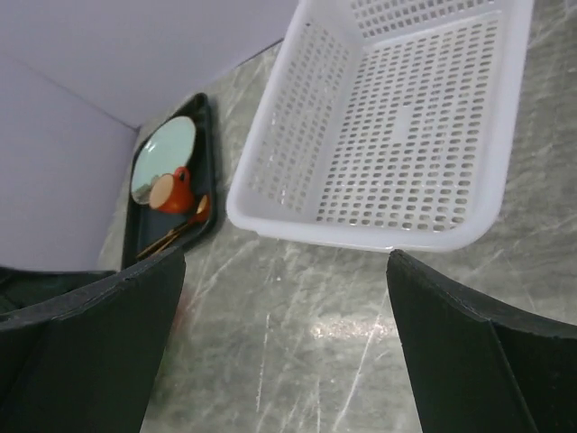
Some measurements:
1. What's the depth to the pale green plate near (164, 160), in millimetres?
Somewhere near 722 mm.
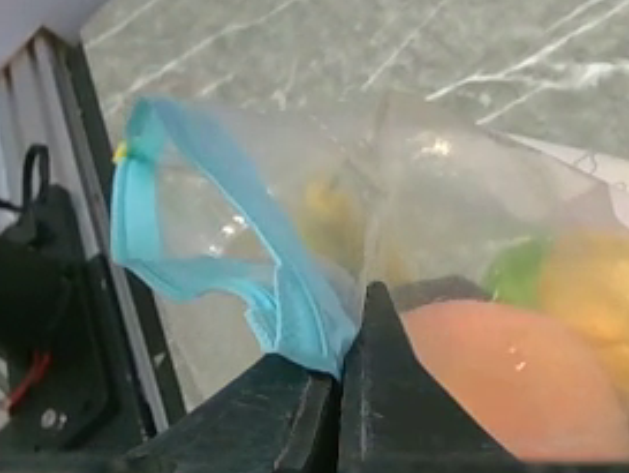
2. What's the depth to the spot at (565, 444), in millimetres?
Somewhere near 163 mm.
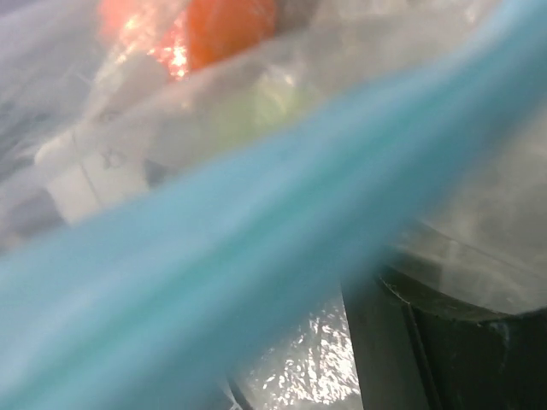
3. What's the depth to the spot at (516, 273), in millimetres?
Somewhere near 101 mm.
